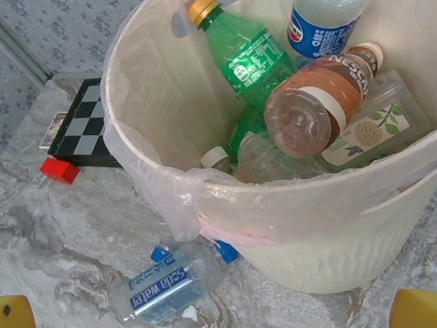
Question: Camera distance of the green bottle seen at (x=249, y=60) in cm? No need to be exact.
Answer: About 33 cm.

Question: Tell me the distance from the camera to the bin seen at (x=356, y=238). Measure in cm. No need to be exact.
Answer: About 25 cm.

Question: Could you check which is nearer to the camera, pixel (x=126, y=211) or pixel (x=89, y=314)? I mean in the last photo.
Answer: Pixel (x=89, y=314).

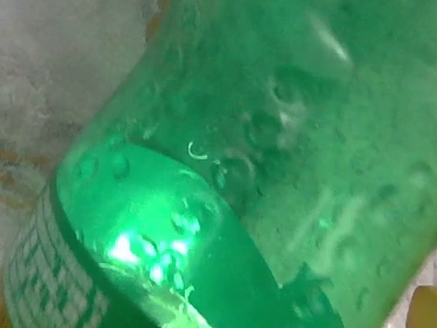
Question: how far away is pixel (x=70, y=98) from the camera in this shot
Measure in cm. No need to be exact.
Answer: About 10 cm.

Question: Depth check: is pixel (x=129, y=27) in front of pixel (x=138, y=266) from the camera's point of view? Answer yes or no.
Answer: No.

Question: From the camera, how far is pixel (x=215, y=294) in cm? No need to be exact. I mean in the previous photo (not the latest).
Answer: About 46 cm.

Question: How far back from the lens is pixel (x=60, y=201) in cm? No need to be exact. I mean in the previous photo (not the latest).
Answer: About 63 cm.

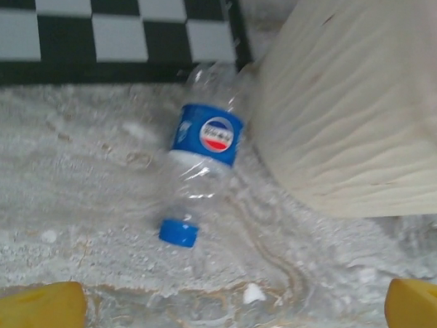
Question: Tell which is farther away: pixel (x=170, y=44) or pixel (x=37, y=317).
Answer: Pixel (x=170, y=44).

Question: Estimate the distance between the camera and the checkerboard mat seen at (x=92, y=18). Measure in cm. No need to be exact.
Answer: About 27 cm.

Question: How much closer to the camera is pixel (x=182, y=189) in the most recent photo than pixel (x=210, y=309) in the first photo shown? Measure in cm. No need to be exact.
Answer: 20 cm.

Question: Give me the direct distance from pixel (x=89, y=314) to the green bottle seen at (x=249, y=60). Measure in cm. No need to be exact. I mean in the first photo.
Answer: About 41 cm.

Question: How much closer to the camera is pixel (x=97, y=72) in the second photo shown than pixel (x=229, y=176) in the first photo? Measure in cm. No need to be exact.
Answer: 9 cm.

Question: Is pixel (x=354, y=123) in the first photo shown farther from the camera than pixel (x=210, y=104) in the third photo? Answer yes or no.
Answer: Yes.

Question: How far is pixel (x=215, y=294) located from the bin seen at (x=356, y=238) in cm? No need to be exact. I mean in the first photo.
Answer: About 26 cm.

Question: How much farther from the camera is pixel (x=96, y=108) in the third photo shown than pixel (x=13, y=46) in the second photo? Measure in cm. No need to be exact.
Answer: 20 cm.

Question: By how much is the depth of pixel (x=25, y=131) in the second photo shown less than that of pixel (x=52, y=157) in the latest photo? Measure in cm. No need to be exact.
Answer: 17 cm.

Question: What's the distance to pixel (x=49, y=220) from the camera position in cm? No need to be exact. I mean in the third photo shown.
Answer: About 26 cm.

